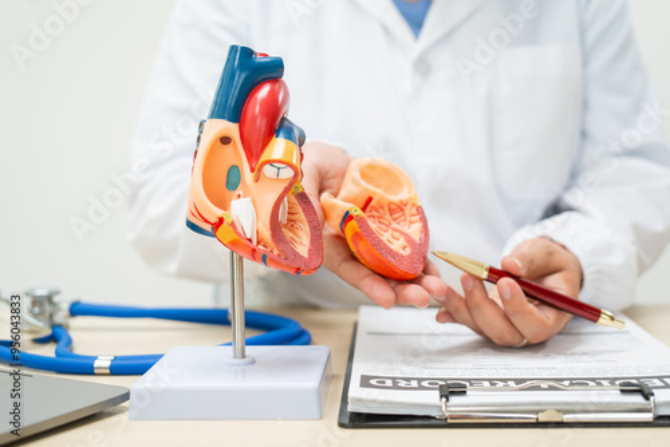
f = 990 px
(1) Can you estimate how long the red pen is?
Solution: 13.7 centimetres.
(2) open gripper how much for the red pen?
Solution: 0.9 centimetres.
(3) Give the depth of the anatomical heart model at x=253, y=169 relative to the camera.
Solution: 56.7 centimetres.
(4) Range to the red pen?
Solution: 66.9 centimetres.
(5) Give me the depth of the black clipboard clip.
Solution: 53.5 centimetres.
